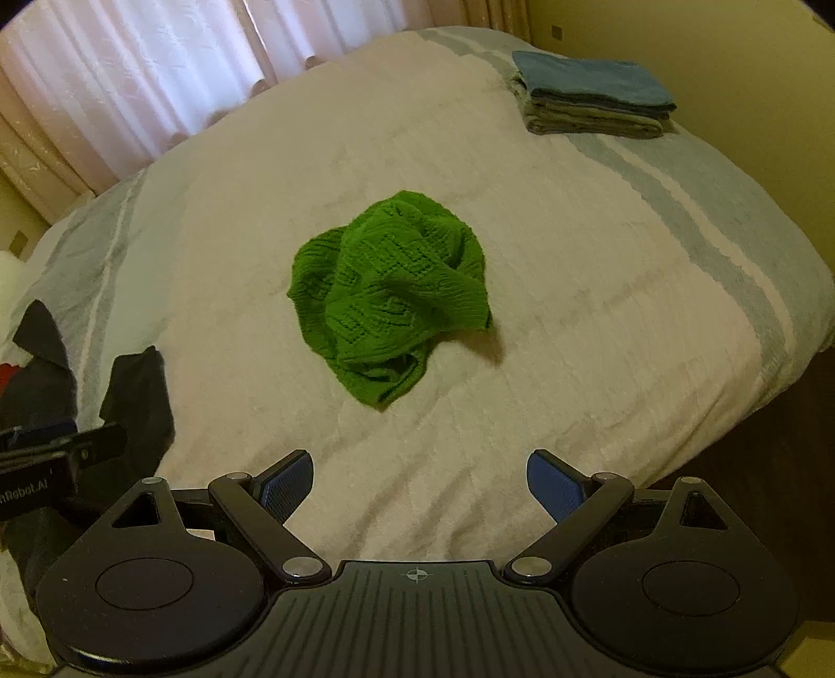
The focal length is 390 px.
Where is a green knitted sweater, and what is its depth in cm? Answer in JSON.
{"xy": [381, 283], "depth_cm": 41.4}
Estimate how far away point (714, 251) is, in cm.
39.9
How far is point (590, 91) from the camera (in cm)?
50.1
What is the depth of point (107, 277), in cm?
75.1
